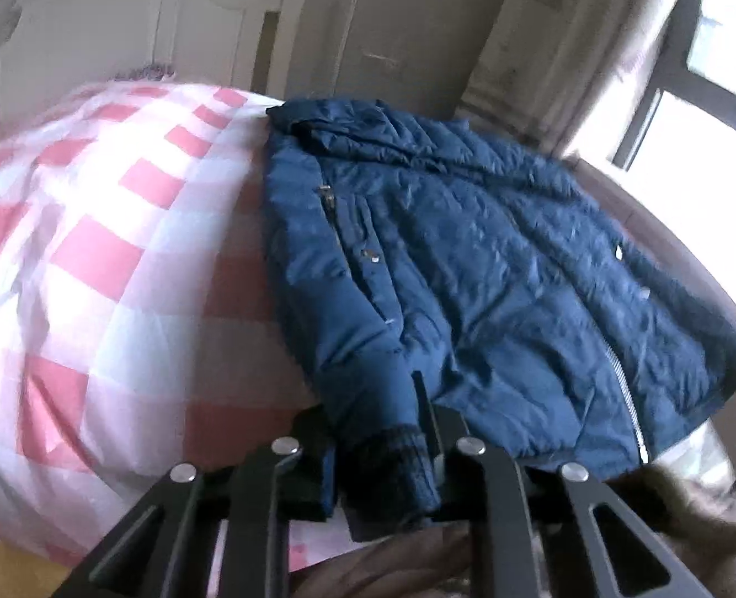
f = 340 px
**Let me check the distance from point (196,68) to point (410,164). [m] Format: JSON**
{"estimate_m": 1.074}

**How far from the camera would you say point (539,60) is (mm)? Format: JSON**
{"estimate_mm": 771}

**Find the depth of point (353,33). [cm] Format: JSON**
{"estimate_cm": 95.2}

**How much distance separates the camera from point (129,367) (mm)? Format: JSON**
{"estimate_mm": 140}

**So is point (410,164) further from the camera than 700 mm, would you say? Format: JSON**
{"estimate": false}

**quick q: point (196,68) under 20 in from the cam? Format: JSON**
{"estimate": false}

